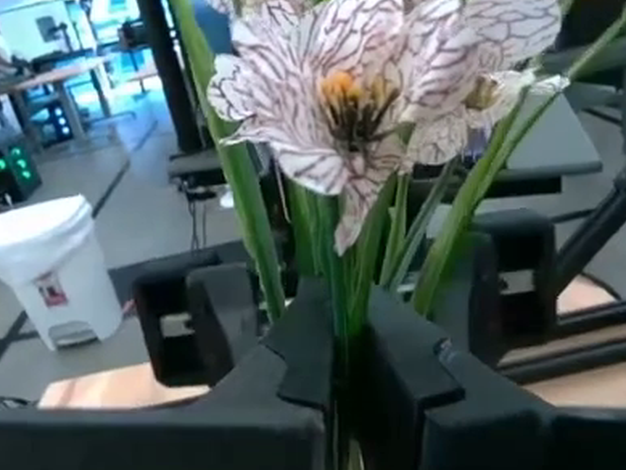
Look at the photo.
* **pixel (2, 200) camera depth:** 409.7 centimeters.
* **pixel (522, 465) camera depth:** 4.1 centimeters.
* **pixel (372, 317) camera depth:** 8.7 centimeters.
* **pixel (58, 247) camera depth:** 204.1 centimeters.
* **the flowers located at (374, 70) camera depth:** 7.8 centimeters.
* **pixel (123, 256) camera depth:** 297.4 centimeters.
